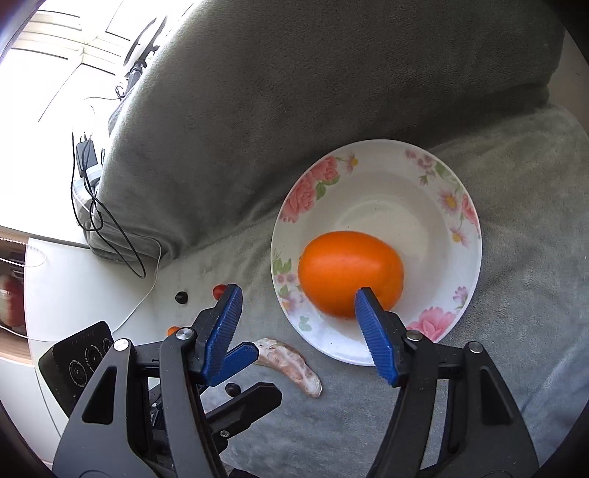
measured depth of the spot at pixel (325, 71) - 12 cm
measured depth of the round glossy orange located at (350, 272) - 13 cm
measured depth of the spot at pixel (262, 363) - 23 cm
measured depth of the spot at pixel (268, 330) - 24 cm
